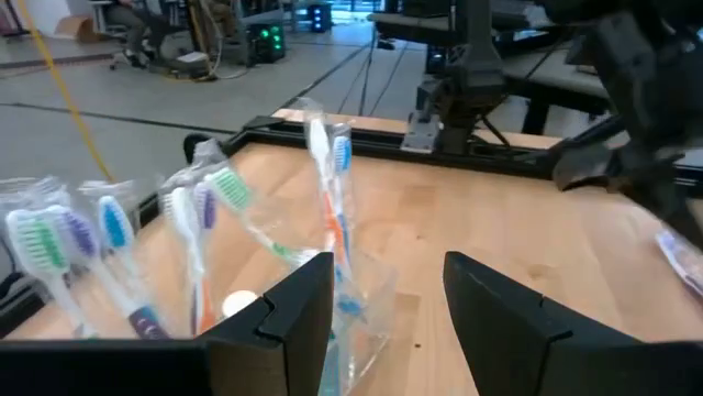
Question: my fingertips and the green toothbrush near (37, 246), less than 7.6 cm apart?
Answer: No.

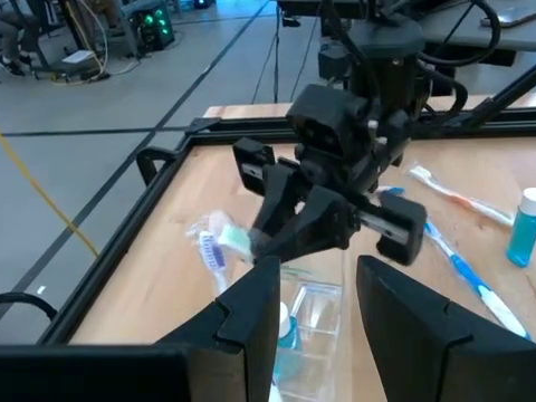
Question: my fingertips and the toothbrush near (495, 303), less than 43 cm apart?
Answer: Yes.

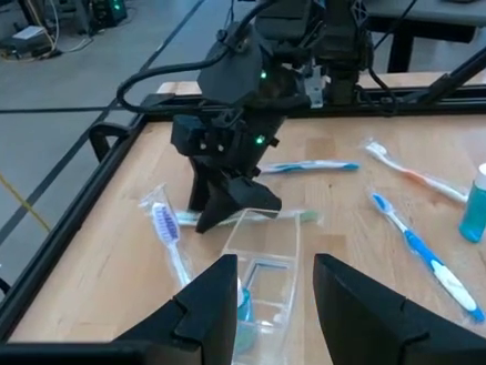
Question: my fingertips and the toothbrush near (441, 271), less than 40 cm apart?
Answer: Yes.

